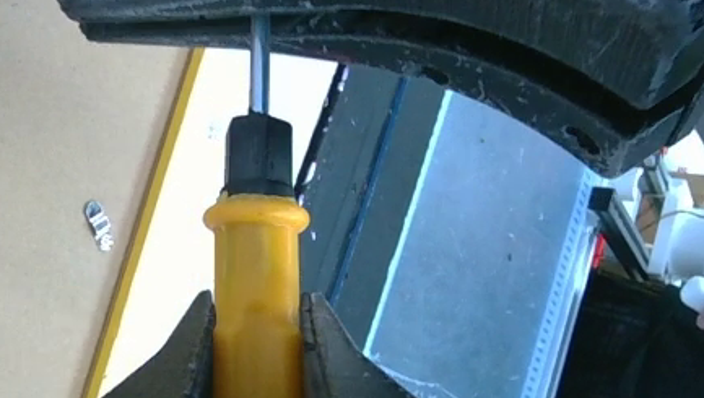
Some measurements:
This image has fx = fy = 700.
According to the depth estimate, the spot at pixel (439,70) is 145 millimeters from the camera.
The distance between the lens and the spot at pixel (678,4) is 99 millimeters.
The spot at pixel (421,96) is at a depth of 514 millimeters.
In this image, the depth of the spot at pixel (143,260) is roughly 312 millimeters.
